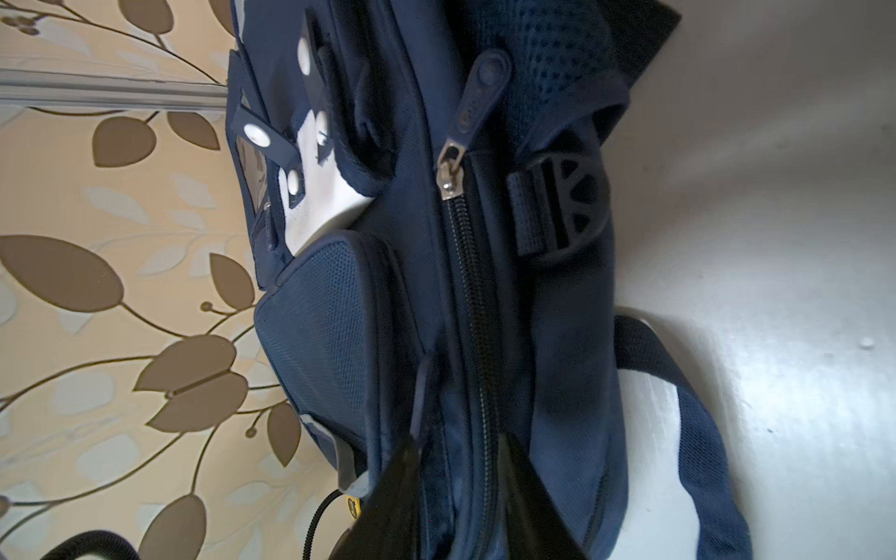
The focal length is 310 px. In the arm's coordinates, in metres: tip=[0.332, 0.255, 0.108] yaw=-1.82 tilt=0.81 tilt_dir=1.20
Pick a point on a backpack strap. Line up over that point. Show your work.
Backpack strap: pixel (698, 463)
Spot straight below the gripper: (482, 429)
Error right in the picture: about 0.053 m
Error up in the picture: about -0.038 m
Picture right, in the arm's axes = (cos(yaw), sin(yaw)) = (cos(-1.82), sin(-1.82)) = (-0.247, -0.969)
Picture up, in the arm's axes = (-sin(yaw), cos(yaw)) = (0.969, -0.247)
Move = error right * picture right + error up * picture up = 0.053 * (-0.247, -0.969) + (-0.038) * (0.969, -0.247) = (-0.050, -0.042) m
New position = tip + move = (0.332, 0.255) + (-0.050, -0.042) = (0.282, 0.213) m
Distance to move = sqrt((-0.050)^2 + (-0.042)^2) = 0.065 m
Lined up before the move (within 0.02 m)? 0.065 >= 0.02, so no
